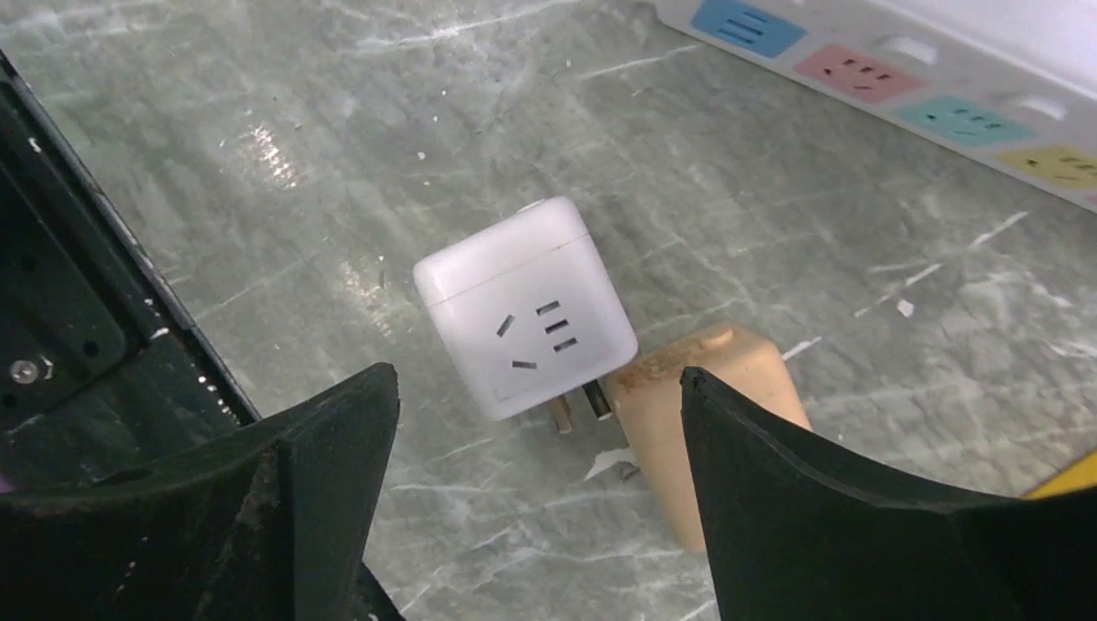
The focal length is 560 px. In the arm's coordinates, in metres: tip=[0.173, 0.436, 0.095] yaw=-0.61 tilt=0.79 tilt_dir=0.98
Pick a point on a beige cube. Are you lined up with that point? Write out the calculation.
Beige cube: pixel (657, 434)
Where the gripper would land if lowered vertically: (542, 360)
Gap right in the picture ≈ 0.036 m
Gap up in the picture ≈ -0.024 m
Picture right, in the arm's axes = (cos(yaw), sin(yaw)) = (cos(-0.61), sin(-0.61)) = (0.820, -0.573)
Picture up, in the arm's axes = (-sin(yaw), cos(yaw)) = (0.573, 0.820)
Move = gap right × picture right + gap up × picture up = 0.036 × (0.820, -0.573) + (-0.024) × (0.573, 0.820) = (0.016, -0.040) m
New position = tip + move = (0.173, 0.436) + (0.016, -0.040) = (0.189, 0.396) m
Distance to move = √(0.016² + (-0.040)²) = 0.043 m
Lined up (within 0.02 m)? 0.043 ≥ 0.02, so no
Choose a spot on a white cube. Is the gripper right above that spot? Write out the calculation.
White cube: pixel (524, 304)
Where the gripper would land if lowered vertically: (542, 360)
Gap right in the picture ≈ -0.005 m
Gap up in the picture ≈ 0.018 m
Picture right, in the arm's axes = (cos(yaw), sin(yaw)) = (cos(-0.61), sin(-0.61)) = (0.820, -0.573)
Picture up, in the arm's axes = (-sin(yaw), cos(yaw)) = (0.573, 0.820)
Move = gap right × picture right + gap up × picture up = -0.005 × (0.820, -0.573) + 0.018 × (0.573, 0.820) = (0.006, 0.018) m
New position = tip + move = (0.173, 0.436) + (0.006, 0.018) = (0.179, 0.454) m
Distance to move = √(0.006² + 0.018²) = 0.019 m
Lined up (within 0.02 m)? 0.019 < 0.02, so yes
